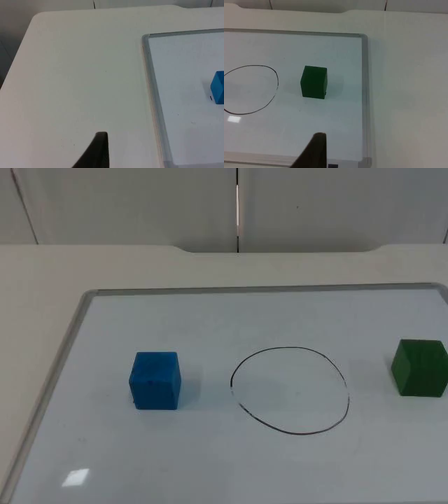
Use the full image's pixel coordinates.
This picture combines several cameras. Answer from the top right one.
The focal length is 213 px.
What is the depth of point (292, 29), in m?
0.646
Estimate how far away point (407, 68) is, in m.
0.533
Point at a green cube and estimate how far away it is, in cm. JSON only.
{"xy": [314, 82], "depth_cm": 43.5}
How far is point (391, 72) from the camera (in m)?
0.525
